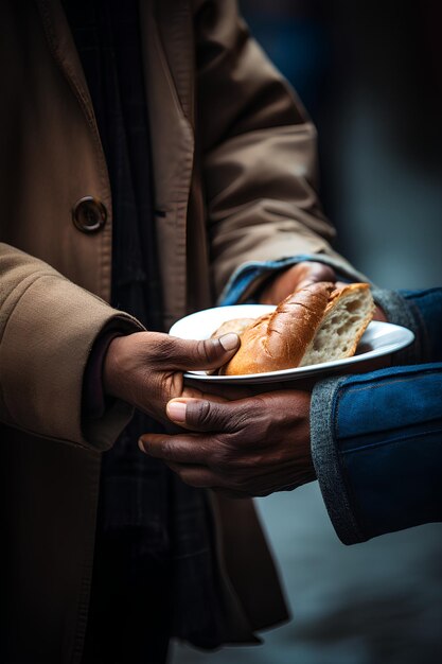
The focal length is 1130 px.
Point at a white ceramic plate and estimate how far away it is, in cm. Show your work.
Location: (218, 315)
Edges: (170, 332), (407, 345)
Apparent size = √((407 − 170)² + (345 − 332)²) = 237 px
Actual size ≈ 24.1 cm
Depth = focal length × actual size ÷ apparent size = 1130 × 24.1 ÷ 237 = 114.9 cm
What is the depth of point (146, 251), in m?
1.261
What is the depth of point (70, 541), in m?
1.236
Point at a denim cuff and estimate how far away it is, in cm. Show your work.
Location: (332, 461)
Edges: (319, 383), (345, 542)
Apparent size = √((345 − 319)² + (542 − 383)²) = 161 px
Actual size ≈ 15.0 cm
Depth = focal length × actual size ÷ apparent size = 1130 × 15.0 ÷ 161 = 105.3 cm
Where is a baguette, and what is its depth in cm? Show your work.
Location: (304, 329)
Edges: (219, 371), (372, 299)
Apparent size = √((372 − 219)² + (371 − 299)²) = 169 px
Actual size ≈ 16.9 cm
Depth = focal length × actual size ÷ apparent size = 1130 × 16.9 ÷ 169 = 113.0 cm
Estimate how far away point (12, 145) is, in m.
1.173
